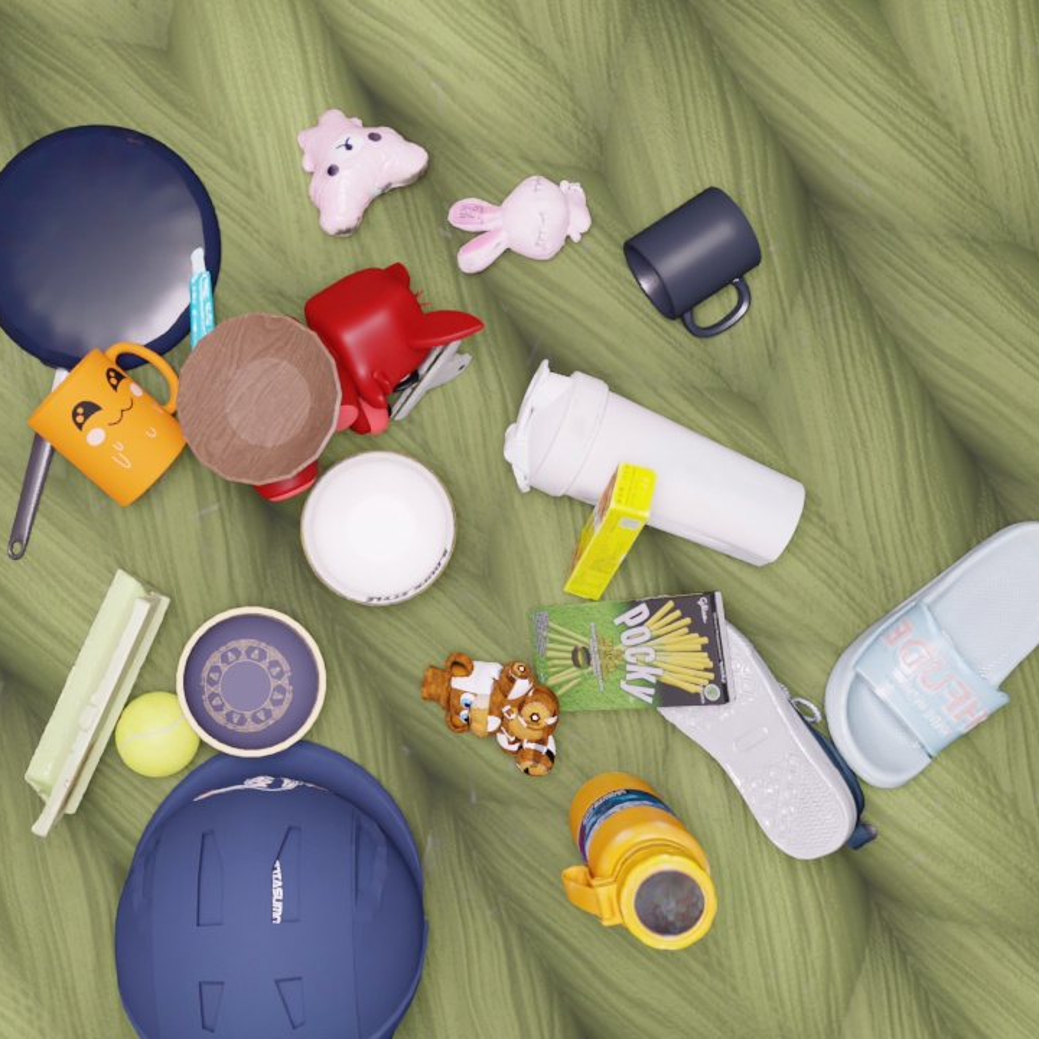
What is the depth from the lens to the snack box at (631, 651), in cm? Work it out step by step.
Edge pixels: (535, 662), (723, 647)
True size across the line of sight ≈ 14.3 cm
Size in the image = √((723 - 535)² + (662 - 647)²) = 189 px
Focal length ≈ 1320 px
Distance = focal length × true size / size in the image = 1320 × 14.3 / 189 = 99.9 cm
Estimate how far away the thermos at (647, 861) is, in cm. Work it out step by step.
Edge pixels: (637, 777), (637, 940)
True size across the line of sight ≈ 11.5 cm
Size in the image = 940 - 777 = 163 px
Distance = focal length × true size / size in the image = 1320 × 11.5 / 163 = 93.1 cm
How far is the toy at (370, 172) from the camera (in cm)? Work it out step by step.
Edge pixels: (321, 229), (423, 148)
True size across the line of sight ≈ 10.2 cm
Size in the image = √((423 - 321)² + (229 - 148)²) = 130 px
Distance = focal length × true size / size in the image = 1320 × 10.2 / 130 = 103.6 cm
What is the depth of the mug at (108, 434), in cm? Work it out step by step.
Edge pixels: (164, 358), (72, 464)
True size across the line of sight ≈ 10.9 cm
Size in the image = √((164 - 72)² + (464 - 358)²) = 140 px
Distance = focal length × true size / size in the image = 1320 × 10.9 / 140 = 102.8 cm
